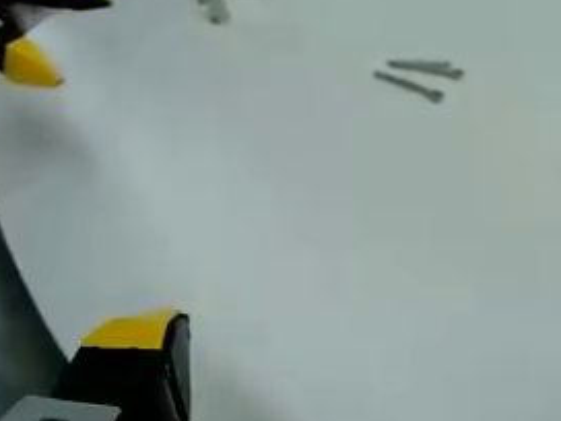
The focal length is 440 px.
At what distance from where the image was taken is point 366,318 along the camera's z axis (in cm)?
18.7

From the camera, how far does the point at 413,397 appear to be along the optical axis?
16.2 centimetres

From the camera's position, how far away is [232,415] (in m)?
0.18

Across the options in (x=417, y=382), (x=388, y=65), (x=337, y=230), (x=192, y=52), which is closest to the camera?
(x=417, y=382)

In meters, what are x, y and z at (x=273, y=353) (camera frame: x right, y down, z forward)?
(-0.006, 0.064, 0.190)

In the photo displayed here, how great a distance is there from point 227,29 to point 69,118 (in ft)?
0.53

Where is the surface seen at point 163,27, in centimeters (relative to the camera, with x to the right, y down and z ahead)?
(-12.5, -16.9, 39.8)

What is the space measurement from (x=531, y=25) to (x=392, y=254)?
225 millimetres

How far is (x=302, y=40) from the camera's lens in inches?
12.79

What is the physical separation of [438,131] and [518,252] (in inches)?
3.55

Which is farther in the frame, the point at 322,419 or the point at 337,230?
the point at 337,230

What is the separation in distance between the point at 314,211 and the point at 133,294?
0.11 m

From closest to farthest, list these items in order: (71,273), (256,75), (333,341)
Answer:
(333,341) < (71,273) < (256,75)

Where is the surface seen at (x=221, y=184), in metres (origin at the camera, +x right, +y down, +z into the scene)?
(-0.035, -0.014, 0.255)

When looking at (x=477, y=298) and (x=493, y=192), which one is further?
(x=493, y=192)

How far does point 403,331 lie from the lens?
0.18 meters

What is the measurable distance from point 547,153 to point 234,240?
17.7 cm

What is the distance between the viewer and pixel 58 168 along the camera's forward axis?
0.31 m

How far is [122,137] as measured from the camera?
30.8 centimetres

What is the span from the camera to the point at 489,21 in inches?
11.35

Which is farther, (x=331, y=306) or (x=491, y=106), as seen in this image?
(x=491, y=106)

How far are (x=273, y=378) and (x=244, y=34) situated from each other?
0.913 feet

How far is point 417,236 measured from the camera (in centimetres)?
20.3
